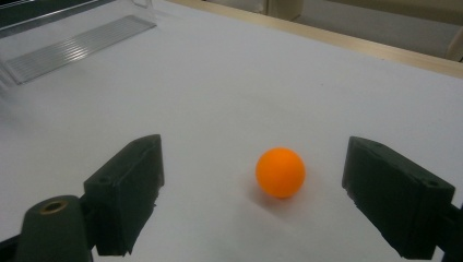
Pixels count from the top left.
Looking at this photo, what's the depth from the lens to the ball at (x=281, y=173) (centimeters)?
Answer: 18.5 centimeters
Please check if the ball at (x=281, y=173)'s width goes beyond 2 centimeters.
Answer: yep
